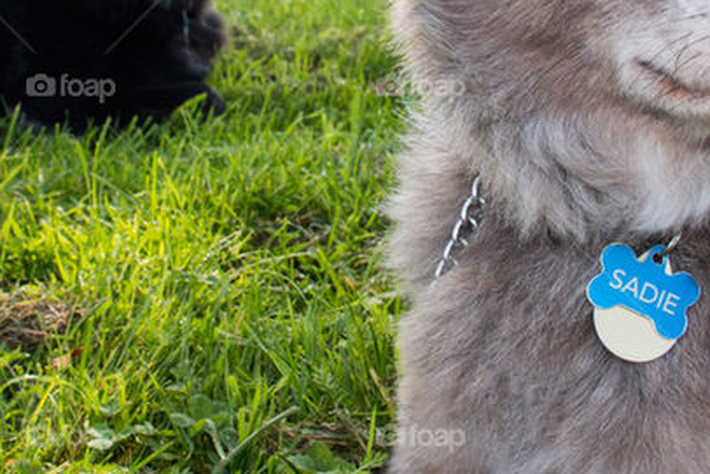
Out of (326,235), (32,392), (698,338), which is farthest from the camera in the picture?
(326,235)

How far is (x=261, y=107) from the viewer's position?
465 cm

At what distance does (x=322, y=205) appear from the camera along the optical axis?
3497 millimetres

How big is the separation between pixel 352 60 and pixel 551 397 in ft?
10.3

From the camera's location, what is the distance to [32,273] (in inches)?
124

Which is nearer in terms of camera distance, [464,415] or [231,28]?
[464,415]

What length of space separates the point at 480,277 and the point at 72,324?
4.05 ft

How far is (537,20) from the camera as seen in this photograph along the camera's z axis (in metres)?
2.29

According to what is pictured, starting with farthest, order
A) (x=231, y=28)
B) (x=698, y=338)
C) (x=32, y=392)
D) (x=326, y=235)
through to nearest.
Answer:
(x=231, y=28)
(x=326, y=235)
(x=32, y=392)
(x=698, y=338)

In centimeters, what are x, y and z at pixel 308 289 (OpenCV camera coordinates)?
(-14, 16, 300)

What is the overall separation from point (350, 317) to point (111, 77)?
2.65 m

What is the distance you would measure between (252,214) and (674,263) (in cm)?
170

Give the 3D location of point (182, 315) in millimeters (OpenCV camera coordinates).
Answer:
(-487, 216, 2775)

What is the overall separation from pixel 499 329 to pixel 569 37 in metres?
0.72

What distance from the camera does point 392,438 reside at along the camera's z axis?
2.48 meters

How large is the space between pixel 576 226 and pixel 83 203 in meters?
1.93

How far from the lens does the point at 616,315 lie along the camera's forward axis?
2.13m

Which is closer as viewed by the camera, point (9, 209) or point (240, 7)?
point (9, 209)

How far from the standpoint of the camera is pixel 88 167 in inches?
151

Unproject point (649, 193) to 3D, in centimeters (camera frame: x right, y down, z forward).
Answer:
(71, -11, 227)

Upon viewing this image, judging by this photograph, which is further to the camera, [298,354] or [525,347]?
[298,354]

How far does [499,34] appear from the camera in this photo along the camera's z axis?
7.72 ft

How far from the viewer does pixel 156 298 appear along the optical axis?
2831 millimetres
